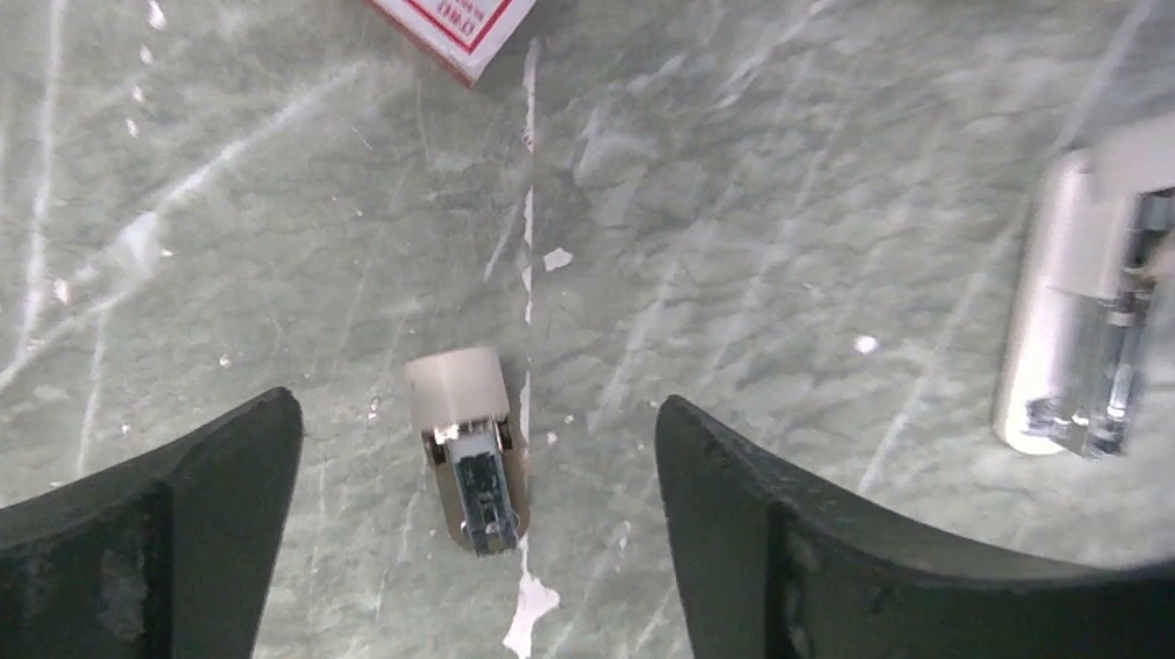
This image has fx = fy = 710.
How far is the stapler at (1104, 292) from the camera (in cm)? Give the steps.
True size ≈ 10.4 cm
Endpoints: (1073, 451), (1138, 123)
Apparent size = √((1138 − 1073)² + (451 − 123)²) = 334 px
Distance = focal length × true size ÷ apparent size = 710 × 10.4 ÷ 334 = 22.1 cm
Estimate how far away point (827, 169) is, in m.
0.221
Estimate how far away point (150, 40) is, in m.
0.188
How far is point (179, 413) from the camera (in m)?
0.219
